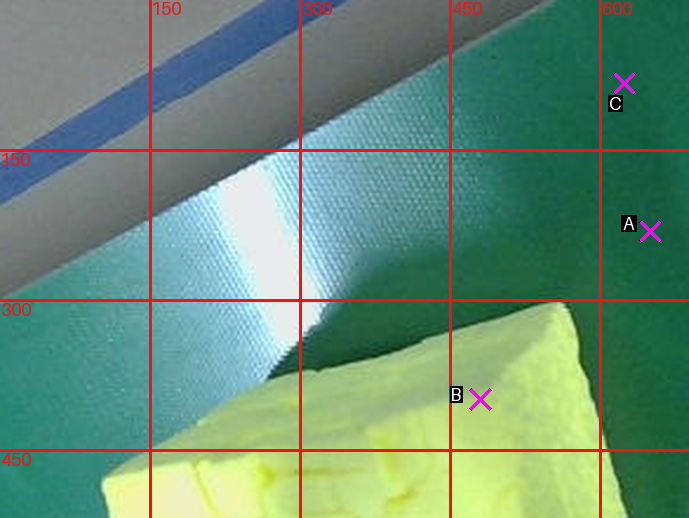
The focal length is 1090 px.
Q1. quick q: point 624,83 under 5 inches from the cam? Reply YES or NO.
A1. NO

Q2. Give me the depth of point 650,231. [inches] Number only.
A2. 7.2

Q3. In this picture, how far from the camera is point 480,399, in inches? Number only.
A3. 5.3

